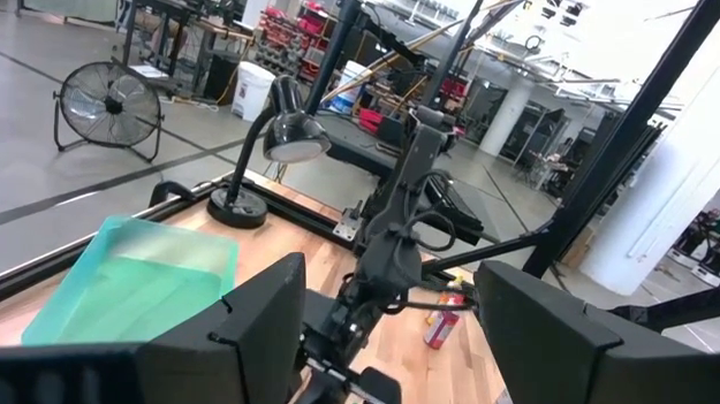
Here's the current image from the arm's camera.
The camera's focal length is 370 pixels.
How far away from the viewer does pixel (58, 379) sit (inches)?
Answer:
Pixel (58, 379) sits about 1.4in away.
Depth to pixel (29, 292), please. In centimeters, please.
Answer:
Roughly 45.9cm.
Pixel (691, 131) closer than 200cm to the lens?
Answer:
No
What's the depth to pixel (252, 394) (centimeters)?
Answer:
6.3cm from the camera.
